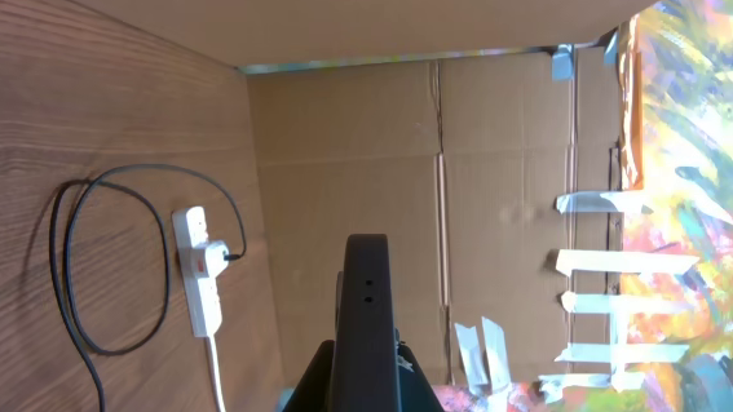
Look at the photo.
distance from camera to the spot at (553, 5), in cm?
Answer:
Roughly 60.5 centimeters from the viewpoint.
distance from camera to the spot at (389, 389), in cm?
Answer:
Roughly 7.1 centimeters from the viewpoint.
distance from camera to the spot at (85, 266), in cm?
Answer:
Roughly 45.0 centimeters from the viewpoint.
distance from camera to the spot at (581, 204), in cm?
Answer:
Roughly 97.0 centimeters from the viewpoint.
